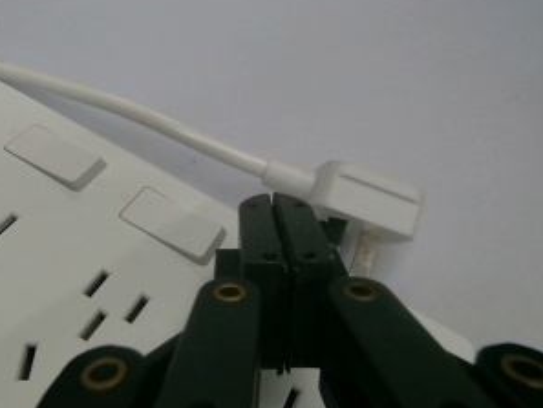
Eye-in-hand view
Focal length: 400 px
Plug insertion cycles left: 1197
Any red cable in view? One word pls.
No

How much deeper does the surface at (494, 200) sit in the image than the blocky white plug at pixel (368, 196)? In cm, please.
approx. 7 centimeters

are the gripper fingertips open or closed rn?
The fingertips are closed or very nearly closed.

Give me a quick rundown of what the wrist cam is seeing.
A black gripper reaches in from the bottom of the frame over a white power strip with switches and socket slots. A white plug on a white cable is just beyond the gripper tips. The background is a plain, pale grey-lavender surface.

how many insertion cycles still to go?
1197 cycles left

